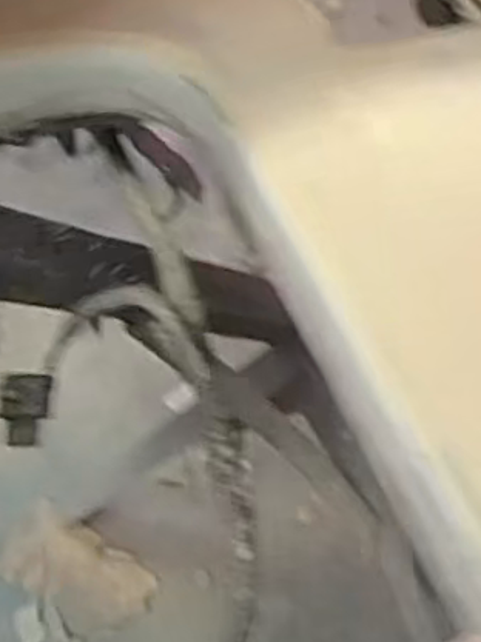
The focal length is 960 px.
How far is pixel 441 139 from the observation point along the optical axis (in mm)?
216

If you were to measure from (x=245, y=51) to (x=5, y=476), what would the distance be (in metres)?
1.114

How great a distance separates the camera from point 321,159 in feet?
0.687

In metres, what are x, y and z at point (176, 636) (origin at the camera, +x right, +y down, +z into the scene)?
(-0.080, 0.392, 1.176)

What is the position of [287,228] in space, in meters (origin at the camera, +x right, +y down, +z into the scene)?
(0.010, -0.019, 0.201)

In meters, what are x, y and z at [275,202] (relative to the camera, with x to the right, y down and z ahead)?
(0.007, -0.025, 0.204)

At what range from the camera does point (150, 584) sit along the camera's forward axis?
1210 millimetres

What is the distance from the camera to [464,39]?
0.236m

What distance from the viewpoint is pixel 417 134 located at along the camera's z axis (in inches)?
8.48

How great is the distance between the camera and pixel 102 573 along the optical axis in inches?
47.90

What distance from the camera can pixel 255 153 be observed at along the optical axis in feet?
0.695

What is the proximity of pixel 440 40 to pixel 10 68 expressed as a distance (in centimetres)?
10.6

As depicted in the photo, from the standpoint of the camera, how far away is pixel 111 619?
1193 mm

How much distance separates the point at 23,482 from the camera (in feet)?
4.129
